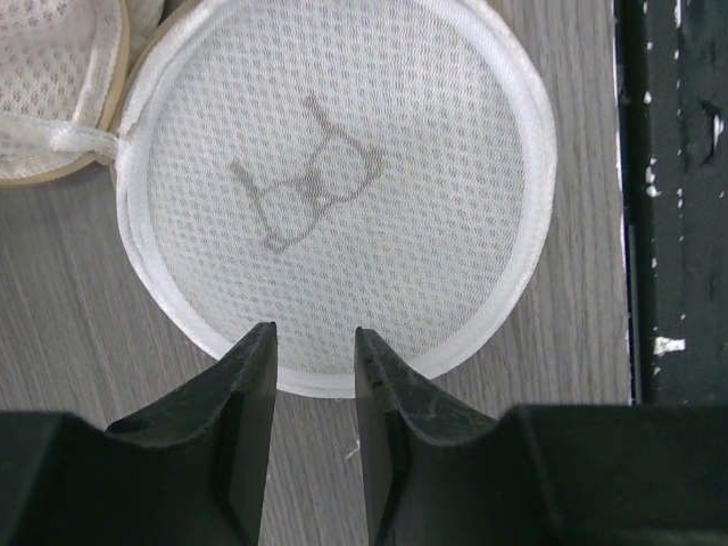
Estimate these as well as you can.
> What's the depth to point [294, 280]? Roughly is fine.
19 cm.
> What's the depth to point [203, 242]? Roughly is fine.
19 cm.
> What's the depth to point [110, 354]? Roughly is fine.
22 cm.
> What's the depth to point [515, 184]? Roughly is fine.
17 cm.
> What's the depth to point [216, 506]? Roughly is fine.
6 cm.
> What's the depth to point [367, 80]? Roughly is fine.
17 cm.
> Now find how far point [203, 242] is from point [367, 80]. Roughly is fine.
9 cm.
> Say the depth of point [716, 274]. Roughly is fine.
17 cm.
